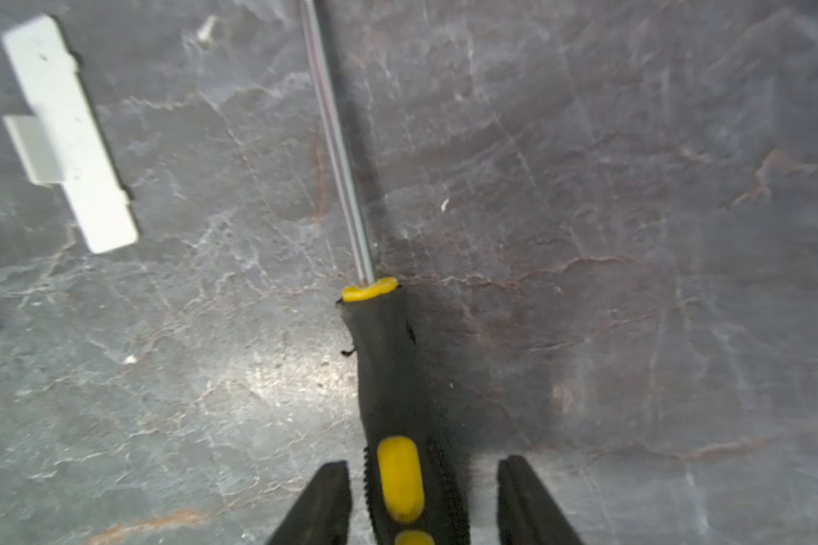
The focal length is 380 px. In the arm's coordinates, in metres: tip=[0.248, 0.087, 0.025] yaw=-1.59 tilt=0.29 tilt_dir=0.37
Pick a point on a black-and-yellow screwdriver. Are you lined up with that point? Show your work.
Black-and-yellow screwdriver: pixel (417, 512)
Where the gripper would land: (425, 491)
Offset right in the image ≈ -0.002 m
Offset up in the image ≈ -0.004 m
Image right, in the arm's axes = (cos(yaw), sin(yaw)) = (cos(-1.59), sin(-1.59)) = (-0.019, -1.000)
Image up, in the arm's axes = (-sin(yaw), cos(yaw)) = (1.000, -0.019)
Move = offset right × image right + offset up × image up = -0.002 × (-0.019, -1.000) + (-0.004) × (1.000, -0.019) = (-0.004, 0.002) m
New position = tip + move = (0.248, 0.087) + (-0.004, 0.002) = (0.244, 0.089) m
Length of the move = √((-0.004)² + 0.002²) = 0.004 m
Lined up (within 0.02 m)? 0.004 < 0.02, so yes
